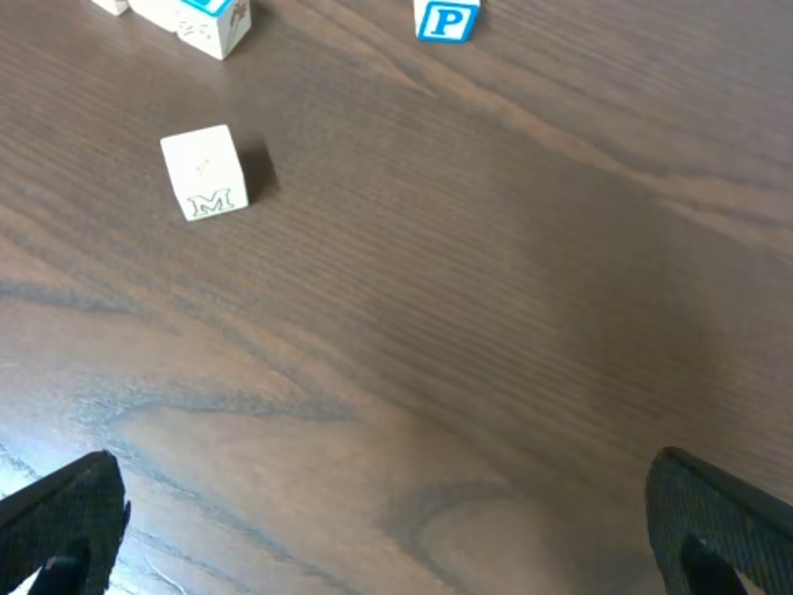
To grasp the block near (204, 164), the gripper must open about 30 millimeters.
